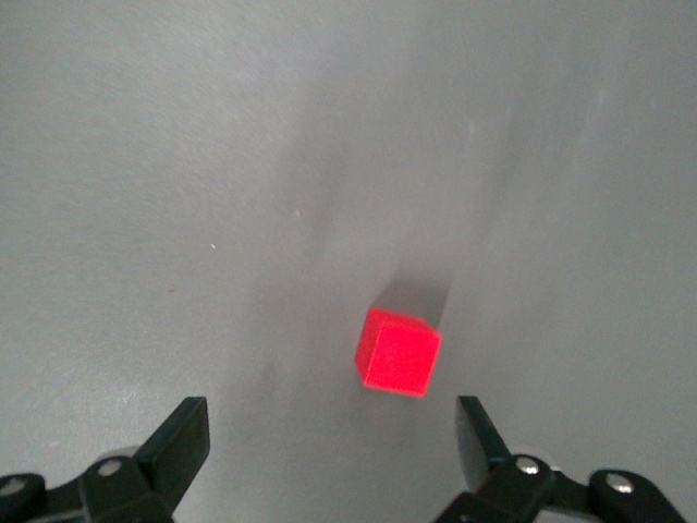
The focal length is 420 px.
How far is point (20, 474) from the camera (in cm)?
10.3
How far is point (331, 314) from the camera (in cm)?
23.8
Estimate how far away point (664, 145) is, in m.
0.259
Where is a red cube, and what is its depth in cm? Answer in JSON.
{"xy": [398, 345], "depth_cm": 20.6}
